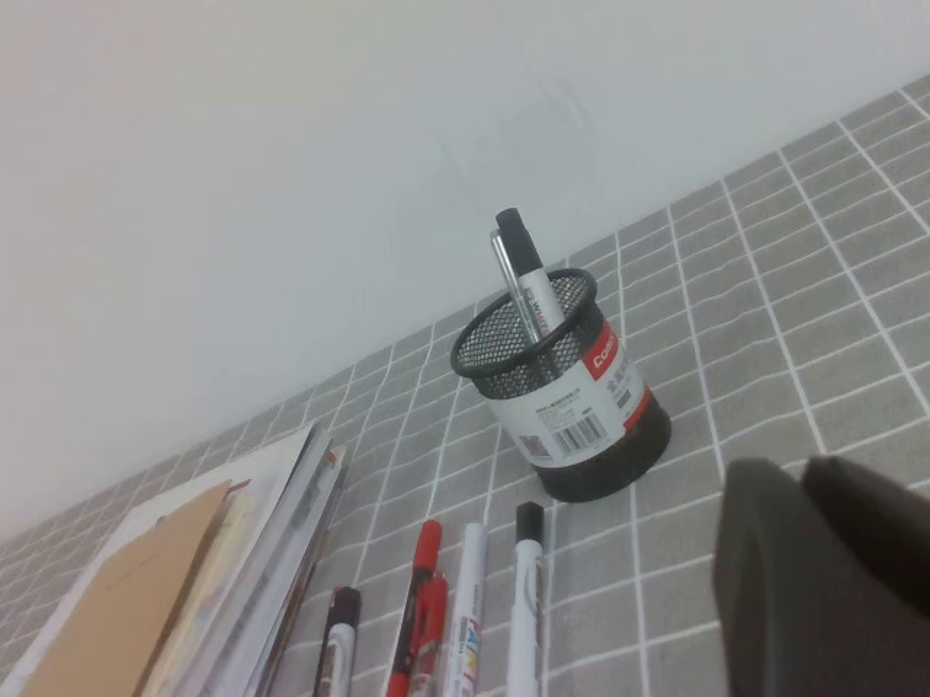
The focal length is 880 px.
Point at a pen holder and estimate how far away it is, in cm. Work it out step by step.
Location: (560, 385)
Edge pixels: (501, 424), (627, 357)
Size in pixels = √((627 - 501)² + (424 - 357)²) = 143 px
True size ≈ 7.5 cm
Distance = focal length × true size / size in pixels = 880 × 7.5 / 143 = 46.2 cm
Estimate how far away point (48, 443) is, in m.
1.00
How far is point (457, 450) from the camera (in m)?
0.61
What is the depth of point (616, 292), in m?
0.67
